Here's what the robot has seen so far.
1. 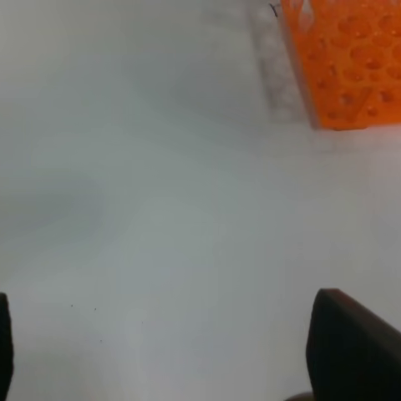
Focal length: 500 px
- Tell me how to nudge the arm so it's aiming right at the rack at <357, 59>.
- Right 169mm, then up 21mm
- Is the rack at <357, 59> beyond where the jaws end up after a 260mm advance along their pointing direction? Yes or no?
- Yes
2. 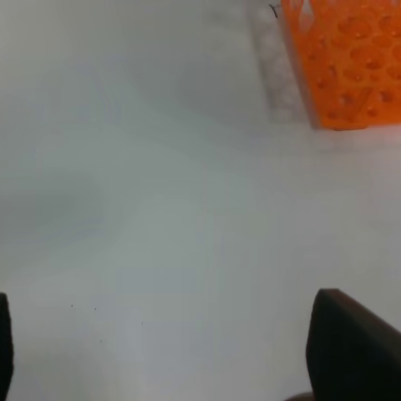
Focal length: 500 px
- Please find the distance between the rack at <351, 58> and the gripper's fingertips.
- 367mm
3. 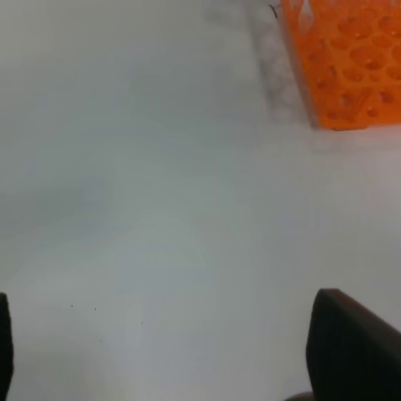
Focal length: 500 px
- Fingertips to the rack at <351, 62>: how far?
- 365mm
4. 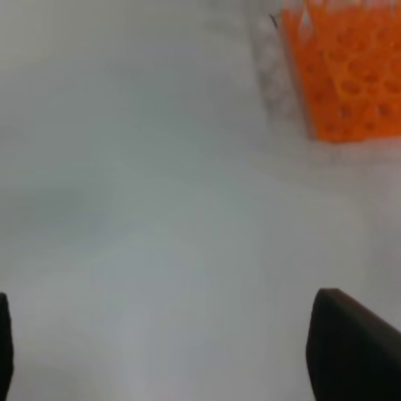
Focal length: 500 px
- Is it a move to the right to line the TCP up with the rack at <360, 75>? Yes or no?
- Yes
